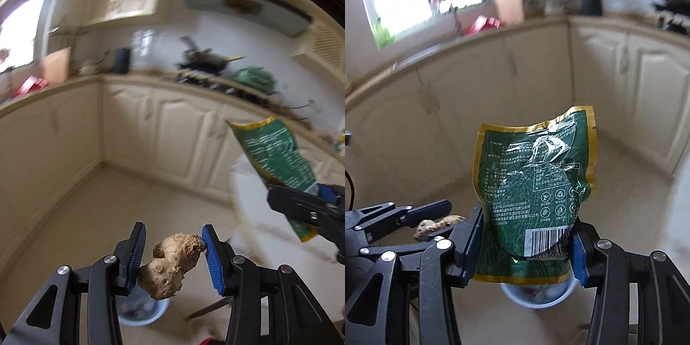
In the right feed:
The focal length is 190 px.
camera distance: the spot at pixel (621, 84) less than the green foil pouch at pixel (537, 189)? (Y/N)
N
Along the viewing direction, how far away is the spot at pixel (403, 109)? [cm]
Roughly 70.9 centimeters.
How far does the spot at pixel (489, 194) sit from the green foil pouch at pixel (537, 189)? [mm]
Approximately 28 millimeters.
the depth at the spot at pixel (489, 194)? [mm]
I'd say 107 millimeters.
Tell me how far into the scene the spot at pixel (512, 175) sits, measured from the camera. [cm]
That's 10.5 centimeters.
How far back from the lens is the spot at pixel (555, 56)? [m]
Maybe 0.930 meters.
